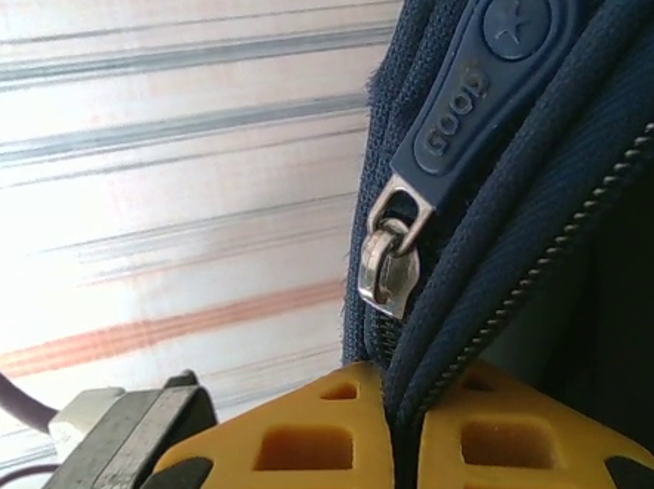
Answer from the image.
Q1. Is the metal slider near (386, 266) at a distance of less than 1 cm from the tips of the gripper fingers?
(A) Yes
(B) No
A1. B

